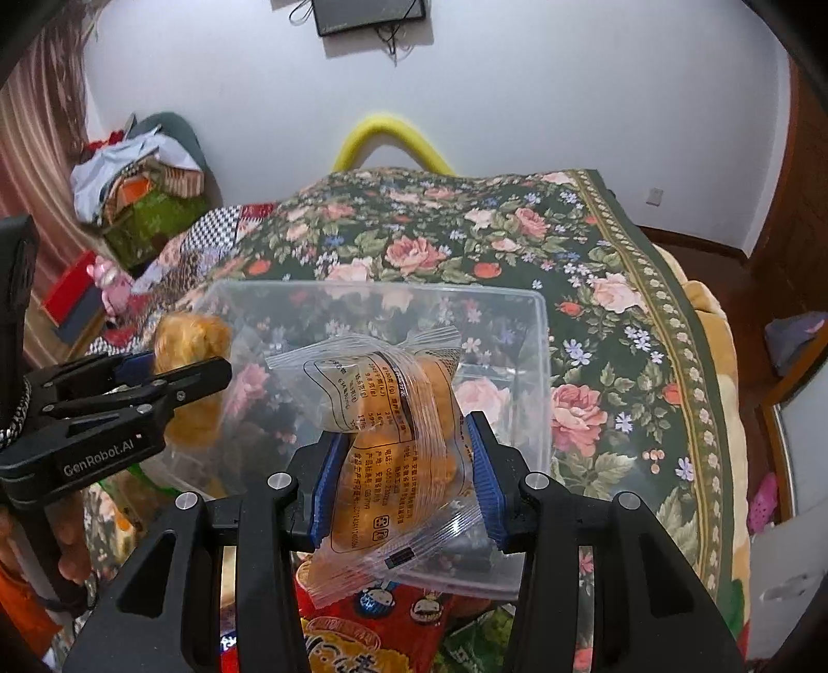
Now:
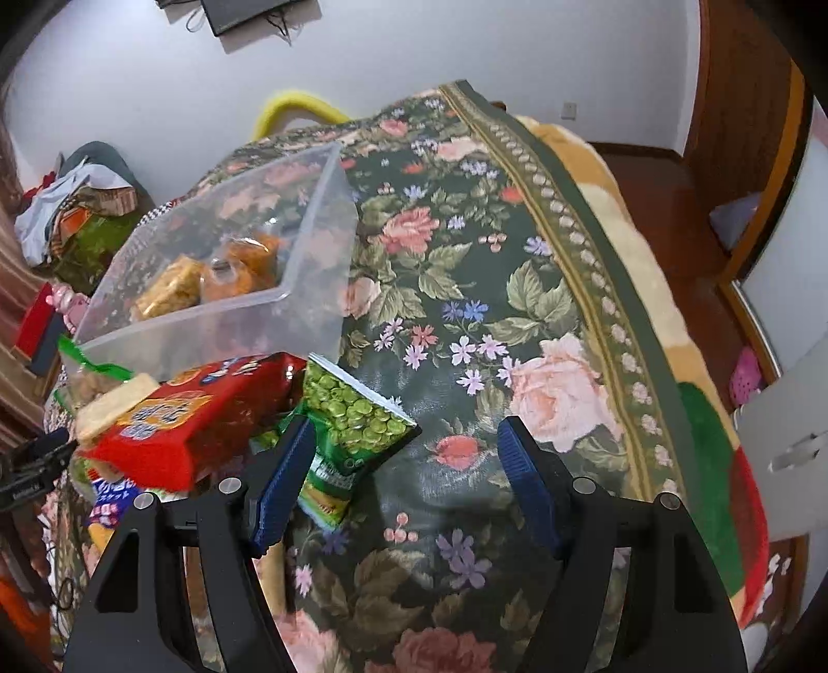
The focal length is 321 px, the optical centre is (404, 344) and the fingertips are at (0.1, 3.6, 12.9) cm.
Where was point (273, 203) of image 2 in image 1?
[404, 304]
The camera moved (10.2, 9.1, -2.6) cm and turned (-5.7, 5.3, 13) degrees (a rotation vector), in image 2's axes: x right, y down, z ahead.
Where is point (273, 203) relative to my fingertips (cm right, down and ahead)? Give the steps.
In image 1: (404, 304)
Lens distortion: too large to triangulate
Estimated depth ≈ 24.8 cm
Right of the camera ≈ -11.6 cm
Down from the camera ≈ -12.5 cm
From the fingertips = (right, down, depth) - fingertips = (-11.6, -12.5, 24.8) - (0.1, 3.6, 12.9) = (-11.7, -16.1, 11.9) cm
Would the fingertips close on that exact spot? no
